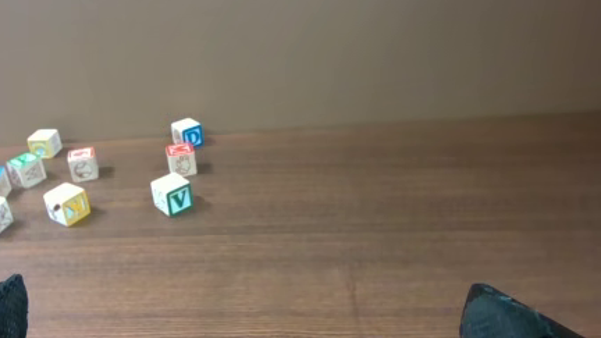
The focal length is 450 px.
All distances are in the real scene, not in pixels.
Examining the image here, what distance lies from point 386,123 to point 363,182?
15.8 cm

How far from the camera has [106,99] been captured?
579 millimetres

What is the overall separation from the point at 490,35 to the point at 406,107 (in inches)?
5.22

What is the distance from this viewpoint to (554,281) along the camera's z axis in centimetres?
36.8

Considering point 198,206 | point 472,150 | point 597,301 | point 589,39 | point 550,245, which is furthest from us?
point 589,39

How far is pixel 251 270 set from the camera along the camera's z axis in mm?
377

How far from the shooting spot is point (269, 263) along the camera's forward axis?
38.4 cm

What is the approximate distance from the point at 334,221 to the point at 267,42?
10.07 inches

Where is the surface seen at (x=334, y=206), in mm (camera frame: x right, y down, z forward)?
(32, 36, 457)

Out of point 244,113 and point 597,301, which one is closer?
point 597,301

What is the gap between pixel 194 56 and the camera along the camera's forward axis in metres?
0.56

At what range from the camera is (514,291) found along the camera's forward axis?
1.177 ft

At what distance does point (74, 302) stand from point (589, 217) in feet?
1.47

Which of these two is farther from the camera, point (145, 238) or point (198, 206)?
point (198, 206)

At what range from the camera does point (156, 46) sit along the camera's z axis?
55.0cm

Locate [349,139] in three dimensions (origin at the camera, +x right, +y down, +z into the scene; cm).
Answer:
(6.1, -3.8, 58.3)

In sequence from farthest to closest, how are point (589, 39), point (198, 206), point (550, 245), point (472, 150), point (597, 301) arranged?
point (589, 39), point (472, 150), point (198, 206), point (550, 245), point (597, 301)

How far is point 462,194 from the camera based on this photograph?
47.2cm

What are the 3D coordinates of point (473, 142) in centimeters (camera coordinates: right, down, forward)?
(20.5, -3.3, 56.8)

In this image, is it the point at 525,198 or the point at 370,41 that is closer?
the point at 525,198

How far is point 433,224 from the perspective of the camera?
1.408ft

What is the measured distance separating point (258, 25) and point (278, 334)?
37.3 centimetres

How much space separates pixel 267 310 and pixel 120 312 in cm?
11.3
